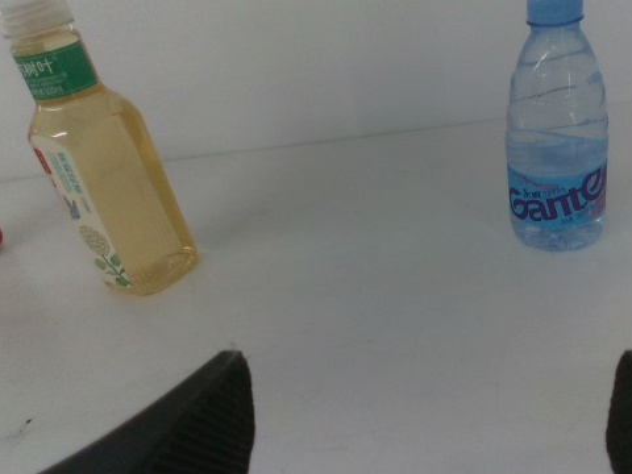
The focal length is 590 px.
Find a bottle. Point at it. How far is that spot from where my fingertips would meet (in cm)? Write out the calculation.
Where the fingertips would meet: at (427, 400), depth ≈ 11.9 cm
Bottle: at (90, 138), depth ≈ 37.5 cm
Forward = object depth - fingertip depth = 37.5 - 11.9 = 25.6 cm
Right of the fingertips ≈ -19.5 cm
Down from the fingertips ≈ -9.6 cm
Straight-line distance = sqrt(forward^2 + right^2 + down^2) = sqrt(25.6^2 + (-19.5)^2 + (-9.6)^2) = 33.6 cm
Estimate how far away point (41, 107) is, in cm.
37.4
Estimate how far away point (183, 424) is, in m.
0.088
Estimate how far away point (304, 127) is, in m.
0.627
